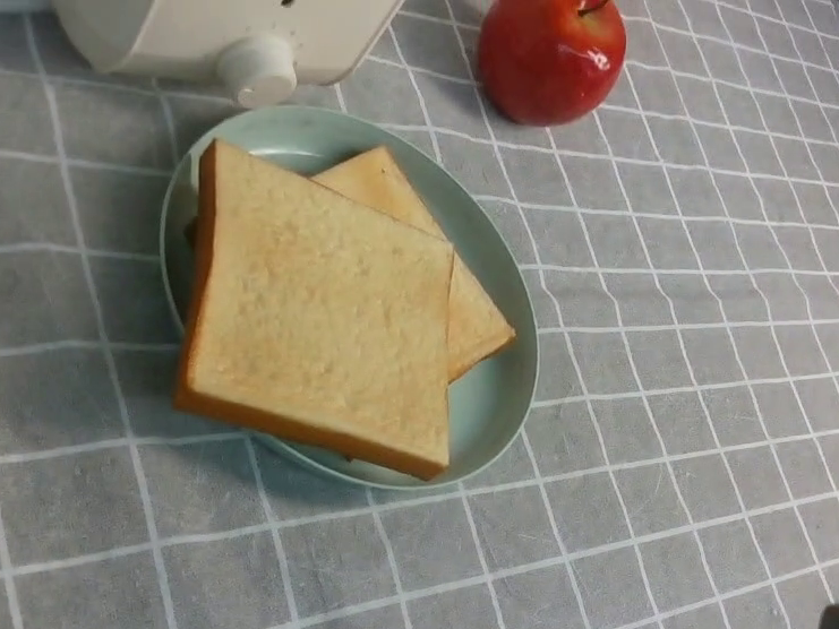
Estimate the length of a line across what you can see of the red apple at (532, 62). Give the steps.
Actual span: about 7.8 cm
Edge pixels: (478, 62), (622, 62)
Span in pixels = 622 - 478 = 144 px
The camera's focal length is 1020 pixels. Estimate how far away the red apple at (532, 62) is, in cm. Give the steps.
Distance from the camera = focal length * actual span / span in pixels = 1020 * 7.8 / 144 = 55.2 cm
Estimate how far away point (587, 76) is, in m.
0.550
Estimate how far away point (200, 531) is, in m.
0.385
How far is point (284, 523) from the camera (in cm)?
41.0
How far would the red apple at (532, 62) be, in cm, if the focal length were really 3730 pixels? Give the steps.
Distance from the camera = focal length * actual span / span in pixels = 3730 * 7.8 / 144 = 202.0 cm
